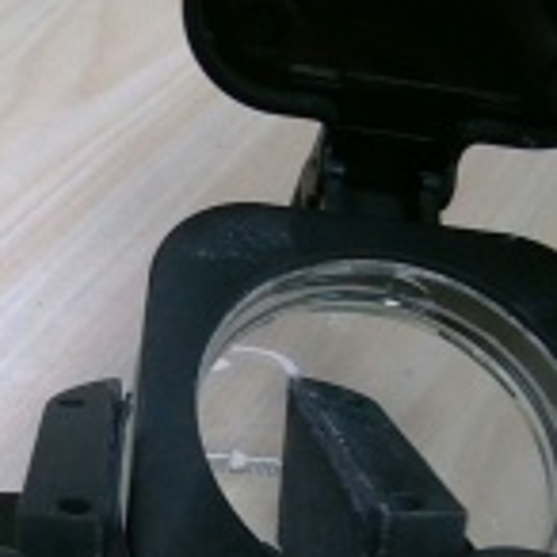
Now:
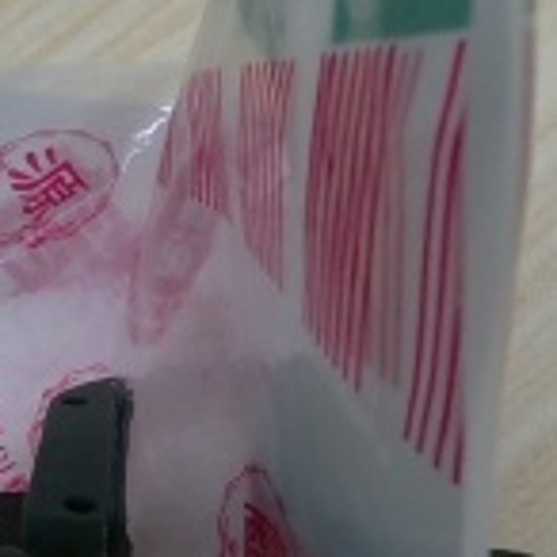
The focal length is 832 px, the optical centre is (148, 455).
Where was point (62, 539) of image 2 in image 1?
on the gripper
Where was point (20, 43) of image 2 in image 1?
out of view
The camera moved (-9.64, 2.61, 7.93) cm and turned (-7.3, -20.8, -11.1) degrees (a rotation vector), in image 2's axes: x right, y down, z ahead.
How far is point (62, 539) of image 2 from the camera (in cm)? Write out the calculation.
In image 1: it moves with the camera, so can't triangulate
Estimated depth ~ 8.0 cm
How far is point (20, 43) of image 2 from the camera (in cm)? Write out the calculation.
In image 1: out of view, so can't triangulate
Estimated depth ~ 15.8 cm
